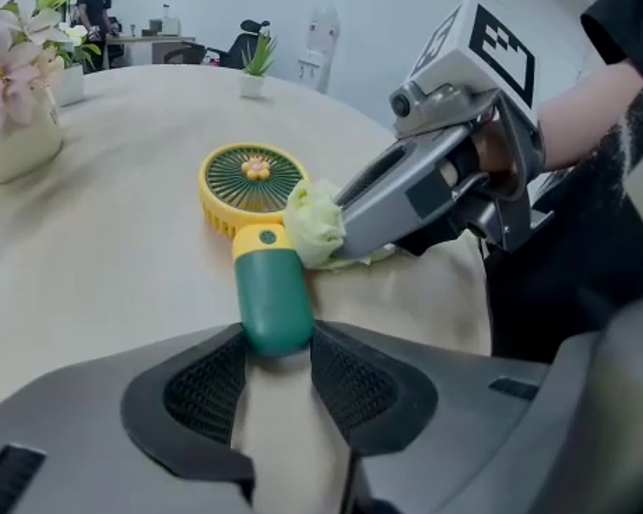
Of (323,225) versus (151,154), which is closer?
(323,225)

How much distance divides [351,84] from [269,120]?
2.42m

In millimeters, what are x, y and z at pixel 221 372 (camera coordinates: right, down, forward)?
(-39, 50, 78)

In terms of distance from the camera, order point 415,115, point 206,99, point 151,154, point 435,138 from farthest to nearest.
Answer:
point 206,99
point 151,154
point 415,115
point 435,138

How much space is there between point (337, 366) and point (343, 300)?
67mm

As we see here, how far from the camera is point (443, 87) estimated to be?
101mm

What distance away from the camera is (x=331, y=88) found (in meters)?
2.02

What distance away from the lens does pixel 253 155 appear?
0.404ft

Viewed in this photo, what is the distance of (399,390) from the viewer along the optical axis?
5.6 centimetres

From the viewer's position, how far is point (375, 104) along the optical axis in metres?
2.06

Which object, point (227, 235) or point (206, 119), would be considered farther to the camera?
point (206, 119)

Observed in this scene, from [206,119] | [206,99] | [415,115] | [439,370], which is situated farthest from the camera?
[206,99]

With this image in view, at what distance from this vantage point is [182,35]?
1558 mm

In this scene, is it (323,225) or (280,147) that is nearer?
(323,225)

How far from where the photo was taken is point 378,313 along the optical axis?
0.513ft

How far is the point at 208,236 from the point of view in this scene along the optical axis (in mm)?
136

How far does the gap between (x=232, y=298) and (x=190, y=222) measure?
6.8 cm

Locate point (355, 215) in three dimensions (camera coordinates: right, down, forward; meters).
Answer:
(0.019, -0.022, 0.115)

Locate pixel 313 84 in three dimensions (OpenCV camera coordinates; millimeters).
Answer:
(-2, -1817, 1818)

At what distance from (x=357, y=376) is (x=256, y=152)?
13.5cm

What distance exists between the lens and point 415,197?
10.7cm

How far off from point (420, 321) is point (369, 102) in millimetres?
2651

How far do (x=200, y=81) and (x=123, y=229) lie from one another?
1.557 feet
